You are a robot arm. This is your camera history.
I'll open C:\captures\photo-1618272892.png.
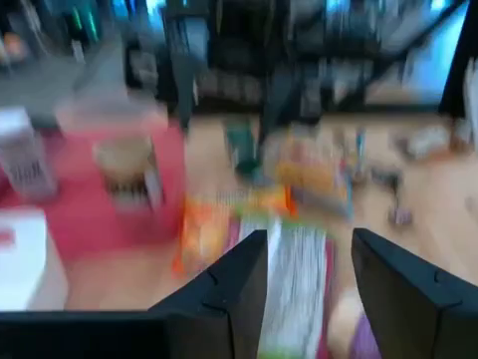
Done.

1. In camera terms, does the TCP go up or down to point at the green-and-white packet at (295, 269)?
Down
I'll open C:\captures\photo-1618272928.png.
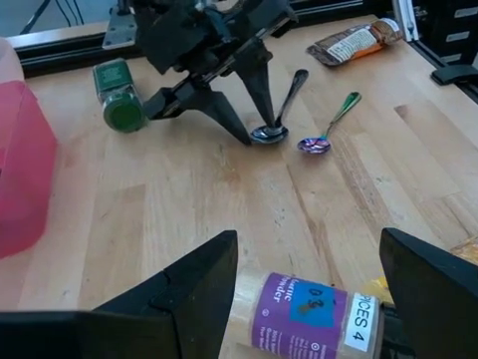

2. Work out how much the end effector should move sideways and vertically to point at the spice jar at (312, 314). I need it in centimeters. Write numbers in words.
Right: one centimetre, then down: seven centimetres
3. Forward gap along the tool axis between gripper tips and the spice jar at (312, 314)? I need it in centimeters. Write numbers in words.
Five centimetres
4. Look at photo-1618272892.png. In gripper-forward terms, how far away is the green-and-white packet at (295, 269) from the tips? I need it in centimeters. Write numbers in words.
Fifteen centimetres
